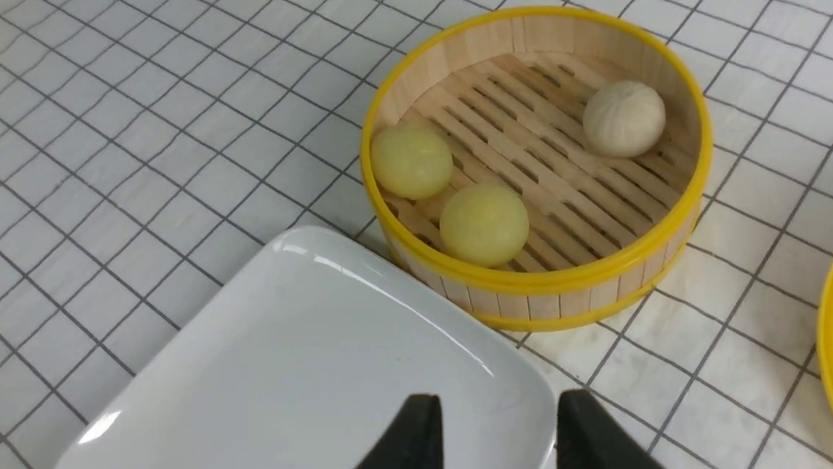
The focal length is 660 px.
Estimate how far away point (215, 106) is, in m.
0.568
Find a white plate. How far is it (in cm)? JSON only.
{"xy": [239, 428], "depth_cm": 41.2}
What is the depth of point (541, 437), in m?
0.367
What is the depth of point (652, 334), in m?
0.409
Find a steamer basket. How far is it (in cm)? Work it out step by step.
Position in the image: (501, 80)
Opposite edges: (396, 67), (679, 251)
Apparent size = sqrt((679 - 396)^2 + (251 - 67)^2) = 338 px
Actual size ≈ 23.1 cm
Depth = focal length * actual size / apparent size = 660 * 23.1 / 338 = 45.1 cm
